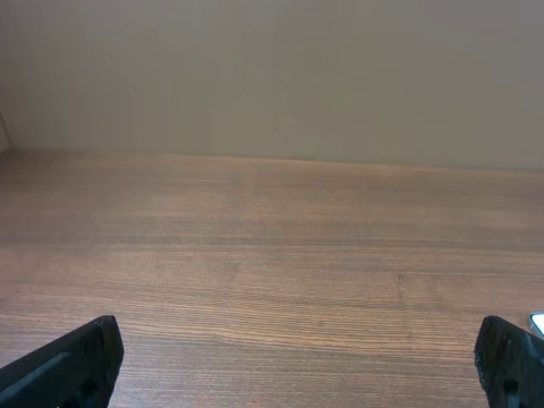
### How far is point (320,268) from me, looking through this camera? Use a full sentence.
Point (320,268) sits 38.6 centimetres from the camera.

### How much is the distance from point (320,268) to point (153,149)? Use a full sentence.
The segment joining point (320,268) and point (153,149) has a length of 41.3 centimetres.

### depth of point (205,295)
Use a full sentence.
In camera coordinates, point (205,295) has a depth of 35.5 centimetres.

